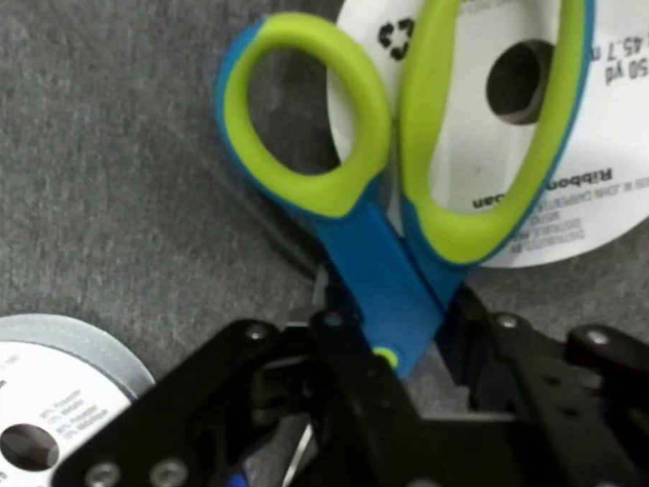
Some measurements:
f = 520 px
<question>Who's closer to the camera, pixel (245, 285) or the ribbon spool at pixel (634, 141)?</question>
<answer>ribbon spool at pixel (634, 141)</answer>
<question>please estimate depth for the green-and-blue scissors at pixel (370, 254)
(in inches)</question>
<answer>5</answer>
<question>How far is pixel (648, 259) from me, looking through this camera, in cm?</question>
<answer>17</answer>
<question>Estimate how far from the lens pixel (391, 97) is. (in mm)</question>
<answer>133</answer>
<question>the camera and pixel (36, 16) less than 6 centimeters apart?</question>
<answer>no</answer>
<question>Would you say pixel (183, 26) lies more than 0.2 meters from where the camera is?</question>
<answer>no</answer>
